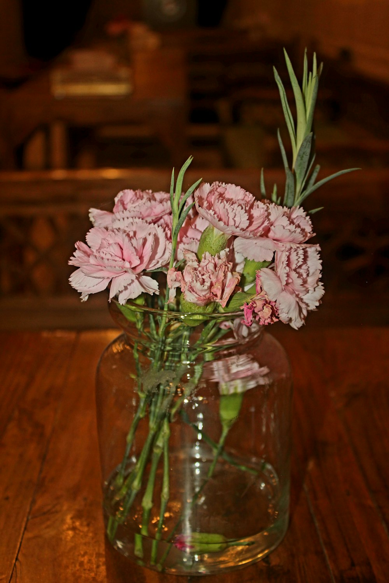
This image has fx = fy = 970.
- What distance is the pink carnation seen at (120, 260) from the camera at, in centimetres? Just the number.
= 54.0
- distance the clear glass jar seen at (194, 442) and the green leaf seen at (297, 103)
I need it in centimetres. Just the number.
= 24.5
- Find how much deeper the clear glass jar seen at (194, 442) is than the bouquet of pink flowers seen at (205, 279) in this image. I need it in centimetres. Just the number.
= 13.9
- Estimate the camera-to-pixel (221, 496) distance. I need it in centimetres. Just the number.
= 67.6
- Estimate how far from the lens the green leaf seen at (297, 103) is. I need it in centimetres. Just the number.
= 57.6
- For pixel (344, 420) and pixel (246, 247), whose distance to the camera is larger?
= pixel (344, 420)
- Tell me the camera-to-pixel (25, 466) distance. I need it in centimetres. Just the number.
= 74.4
